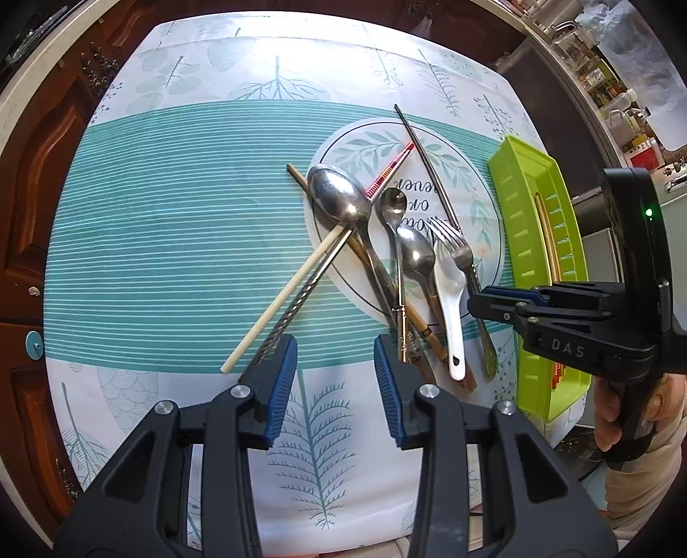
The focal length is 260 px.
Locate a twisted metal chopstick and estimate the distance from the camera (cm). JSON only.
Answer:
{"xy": [301, 301], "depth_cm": 17.2}

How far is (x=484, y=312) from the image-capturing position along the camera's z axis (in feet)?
0.568

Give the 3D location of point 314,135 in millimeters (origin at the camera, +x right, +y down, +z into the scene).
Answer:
(-19, -115, 207)

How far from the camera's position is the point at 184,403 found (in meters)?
0.142

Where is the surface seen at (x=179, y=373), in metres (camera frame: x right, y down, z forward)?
(-0.106, 0.070, 0.146)

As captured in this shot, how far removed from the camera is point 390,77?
25.2 cm

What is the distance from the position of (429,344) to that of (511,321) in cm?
6.6

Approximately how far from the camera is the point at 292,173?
0.192m

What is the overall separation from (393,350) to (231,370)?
112mm

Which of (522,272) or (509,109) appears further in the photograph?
(509,109)

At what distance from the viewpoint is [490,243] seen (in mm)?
230

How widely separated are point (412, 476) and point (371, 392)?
3.75 inches

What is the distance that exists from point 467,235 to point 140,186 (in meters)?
0.289

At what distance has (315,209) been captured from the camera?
19.2cm

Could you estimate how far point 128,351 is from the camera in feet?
0.453

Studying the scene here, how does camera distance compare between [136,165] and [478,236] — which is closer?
[136,165]

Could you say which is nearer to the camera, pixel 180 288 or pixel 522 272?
pixel 180 288

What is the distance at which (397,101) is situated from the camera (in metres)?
0.243
